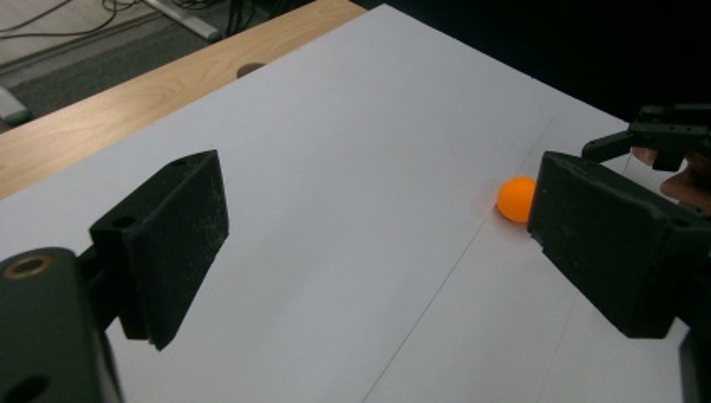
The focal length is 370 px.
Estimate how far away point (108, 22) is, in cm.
165.4
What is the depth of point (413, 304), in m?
0.272
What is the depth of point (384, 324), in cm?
25.9
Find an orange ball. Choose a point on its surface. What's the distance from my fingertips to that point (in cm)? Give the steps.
Where the fingertips would meet: pixel (371, 185), depth: about 10.8 cm
Orange ball: pixel (513, 198), depth: about 31.2 cm
Ahead = object depth - fingertip depth = 31.2 - 10.8 = 20.4 cm
Right of the fingertips: about 13.2 cm
Down from the fingertips: about 0.2 cm
Distance = sqrt(ahead^2 + right^2 + down^2) = sqrt(20.4^2 + 13.2^2 + 0.2^2) = 24.3 cm
